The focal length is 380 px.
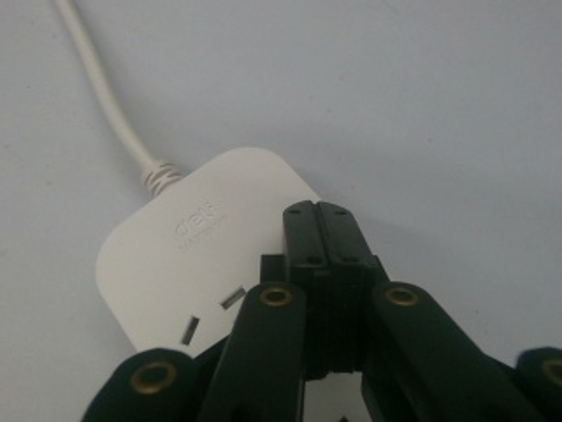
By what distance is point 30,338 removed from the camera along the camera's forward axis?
0.131 m

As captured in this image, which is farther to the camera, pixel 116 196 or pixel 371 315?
pixel 116 196

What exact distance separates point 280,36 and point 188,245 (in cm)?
12.0

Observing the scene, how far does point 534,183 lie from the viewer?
15.7 cm

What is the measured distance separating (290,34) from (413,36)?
59 millimetres

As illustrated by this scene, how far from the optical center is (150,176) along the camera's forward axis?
134 millimetres

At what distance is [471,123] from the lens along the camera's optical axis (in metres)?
0.167

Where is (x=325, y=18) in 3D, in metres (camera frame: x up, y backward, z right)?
(0.095, -0.188, 0.022)

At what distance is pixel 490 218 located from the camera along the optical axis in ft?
0.496

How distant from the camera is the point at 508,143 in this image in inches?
6.45

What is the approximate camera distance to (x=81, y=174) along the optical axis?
0.154m

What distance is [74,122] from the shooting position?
16.3cm

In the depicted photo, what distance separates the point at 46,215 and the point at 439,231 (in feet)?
0.505

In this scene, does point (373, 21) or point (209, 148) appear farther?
point (373, 21)

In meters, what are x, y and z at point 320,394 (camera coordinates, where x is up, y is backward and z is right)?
(-0.039, -0.081, 0.008)

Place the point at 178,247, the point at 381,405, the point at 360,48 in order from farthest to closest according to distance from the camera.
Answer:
the point at 360,48 > the point at 178,247 > the point at 381,405

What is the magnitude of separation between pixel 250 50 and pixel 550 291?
15.9cm

